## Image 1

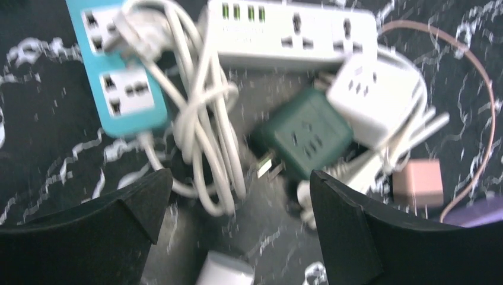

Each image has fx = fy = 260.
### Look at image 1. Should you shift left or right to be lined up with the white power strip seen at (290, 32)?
Right.

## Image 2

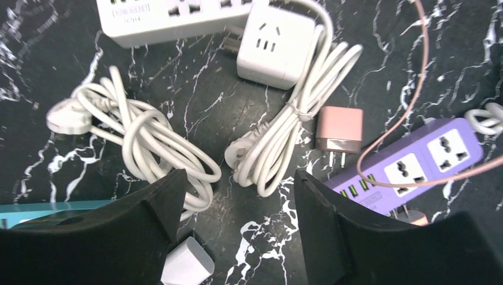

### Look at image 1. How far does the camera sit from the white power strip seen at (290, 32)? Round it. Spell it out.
Nine inches.

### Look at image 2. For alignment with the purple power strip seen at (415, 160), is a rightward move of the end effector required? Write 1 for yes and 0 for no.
1

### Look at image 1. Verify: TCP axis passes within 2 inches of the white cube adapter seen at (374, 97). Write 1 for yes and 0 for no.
0

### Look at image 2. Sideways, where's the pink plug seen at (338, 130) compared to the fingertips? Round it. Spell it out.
Right four inches.

